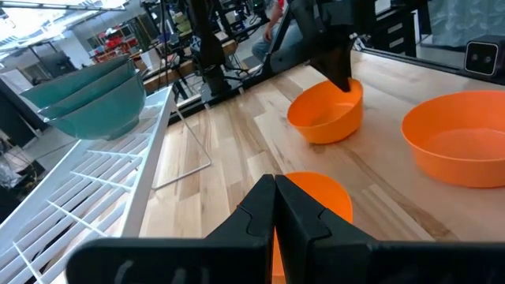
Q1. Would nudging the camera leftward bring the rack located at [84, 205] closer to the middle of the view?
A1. yes

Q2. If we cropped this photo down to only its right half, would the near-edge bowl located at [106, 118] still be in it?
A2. no

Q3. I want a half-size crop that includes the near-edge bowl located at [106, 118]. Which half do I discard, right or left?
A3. right

